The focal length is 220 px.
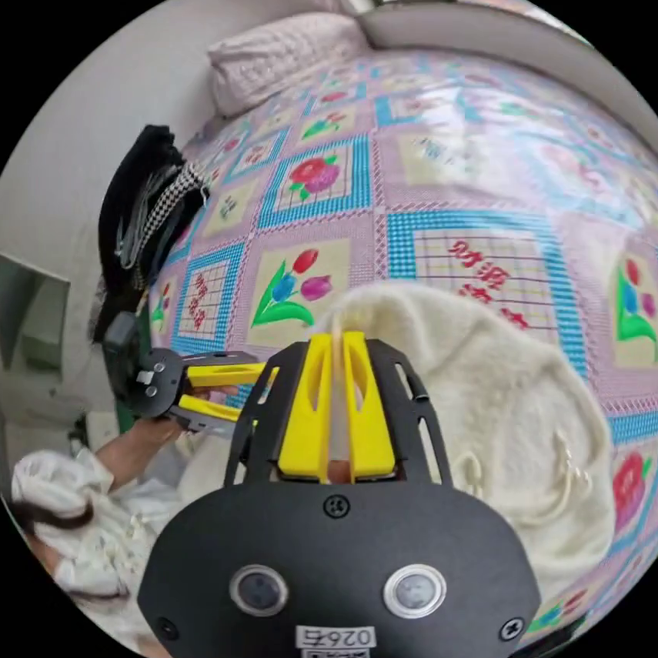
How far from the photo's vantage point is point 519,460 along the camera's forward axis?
0.128 metres

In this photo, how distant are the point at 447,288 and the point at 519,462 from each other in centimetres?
19.8

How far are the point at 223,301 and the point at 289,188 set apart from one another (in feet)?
0.842

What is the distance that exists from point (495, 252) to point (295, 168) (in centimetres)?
42.8

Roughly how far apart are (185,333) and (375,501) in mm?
498

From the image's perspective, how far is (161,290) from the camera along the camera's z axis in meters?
0.557

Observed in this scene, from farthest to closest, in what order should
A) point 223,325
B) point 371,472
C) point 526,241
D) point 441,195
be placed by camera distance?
point 223,325 → point 441,195 → point 526,241 → point 371,472

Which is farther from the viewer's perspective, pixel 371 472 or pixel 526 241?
pixel 526 241

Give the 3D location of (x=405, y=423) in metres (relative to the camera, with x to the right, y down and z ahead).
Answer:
(0.026, 0.033, 0.068)

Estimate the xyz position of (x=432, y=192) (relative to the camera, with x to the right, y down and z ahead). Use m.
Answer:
(0.145, -0.199, 0.258)

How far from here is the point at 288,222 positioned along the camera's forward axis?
0.355m

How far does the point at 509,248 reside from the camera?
0.197 meters

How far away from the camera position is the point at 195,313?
0.415m

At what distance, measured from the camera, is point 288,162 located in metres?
0.427

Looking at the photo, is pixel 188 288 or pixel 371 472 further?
pixel 188 288

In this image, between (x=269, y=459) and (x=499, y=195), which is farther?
(x=499, y=195)

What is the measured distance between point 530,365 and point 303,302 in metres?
0.270

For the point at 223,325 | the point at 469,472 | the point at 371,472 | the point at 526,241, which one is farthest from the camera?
the point at 223,325

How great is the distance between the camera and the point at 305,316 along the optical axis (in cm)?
28.3

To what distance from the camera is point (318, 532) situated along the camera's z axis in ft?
0.120

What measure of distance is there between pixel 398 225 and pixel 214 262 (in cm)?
38.0

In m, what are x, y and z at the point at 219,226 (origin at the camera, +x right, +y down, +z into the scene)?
(-0.269, -0.252, 0.468)

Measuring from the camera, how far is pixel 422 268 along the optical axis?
0.234 metres
